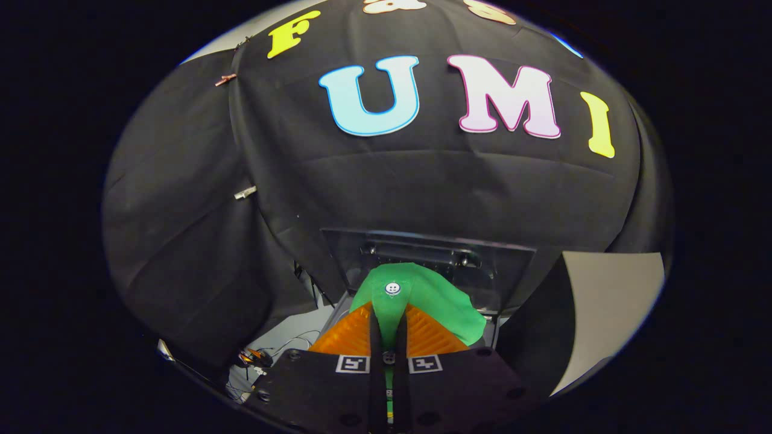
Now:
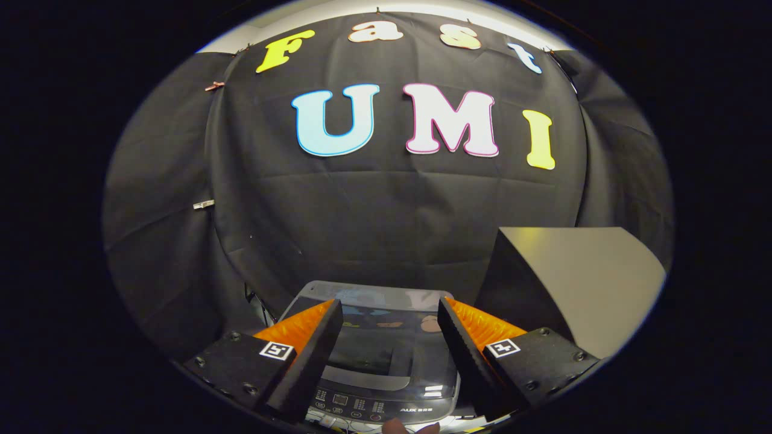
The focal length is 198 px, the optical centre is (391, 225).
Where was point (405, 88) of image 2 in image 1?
[450, 59]
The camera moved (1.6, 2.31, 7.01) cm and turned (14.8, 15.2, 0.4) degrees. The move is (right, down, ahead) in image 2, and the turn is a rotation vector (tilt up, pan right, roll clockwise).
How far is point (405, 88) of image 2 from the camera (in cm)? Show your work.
Match in image 1: (450, 59)
Lens distortion: too large to triangulate
Estimated depth ≈ 50.6 cm
